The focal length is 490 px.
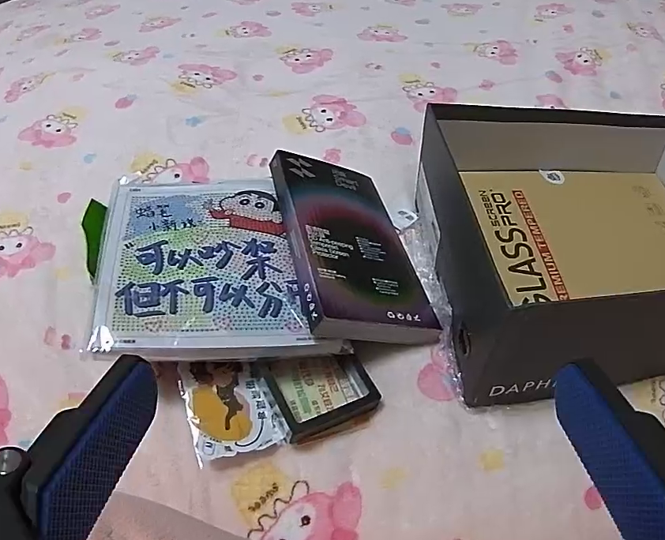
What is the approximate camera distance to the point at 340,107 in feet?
1.875

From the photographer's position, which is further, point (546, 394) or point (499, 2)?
point (499, 2)

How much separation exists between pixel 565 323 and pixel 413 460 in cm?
13.4

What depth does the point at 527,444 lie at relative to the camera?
1.005 ft

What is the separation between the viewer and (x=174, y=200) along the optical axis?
38.6cm

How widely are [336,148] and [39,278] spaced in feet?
1.093

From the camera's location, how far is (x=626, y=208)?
42.3 cm

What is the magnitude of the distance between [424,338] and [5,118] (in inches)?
25.02

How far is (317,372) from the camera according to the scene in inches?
13.12

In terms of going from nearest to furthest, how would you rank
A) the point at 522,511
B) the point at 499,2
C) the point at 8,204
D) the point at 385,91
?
the point at 522,511, the point at 8,204, the point at 385,91, the point at 499,2

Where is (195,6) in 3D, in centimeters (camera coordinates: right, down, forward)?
(-27.7, -51.1, 82.9)

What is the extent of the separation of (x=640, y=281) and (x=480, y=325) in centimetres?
19.0

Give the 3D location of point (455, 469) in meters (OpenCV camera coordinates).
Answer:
(0.080, 0.135, 0.299)

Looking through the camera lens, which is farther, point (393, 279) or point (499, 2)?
point (499, 2)

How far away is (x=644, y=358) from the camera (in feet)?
0.976

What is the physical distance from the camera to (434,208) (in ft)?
1.295

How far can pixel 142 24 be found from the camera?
0.772 meters

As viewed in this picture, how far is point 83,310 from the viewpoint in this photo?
0.361m

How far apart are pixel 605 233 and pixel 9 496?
46.3cm

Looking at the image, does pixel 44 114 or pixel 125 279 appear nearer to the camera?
pixel 125 279

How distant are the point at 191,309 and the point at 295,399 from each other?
0.092m

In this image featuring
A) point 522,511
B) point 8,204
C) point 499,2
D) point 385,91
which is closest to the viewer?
point 522,511

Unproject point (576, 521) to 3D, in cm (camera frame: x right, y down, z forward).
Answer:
(16.0, 17.4, 26.7)
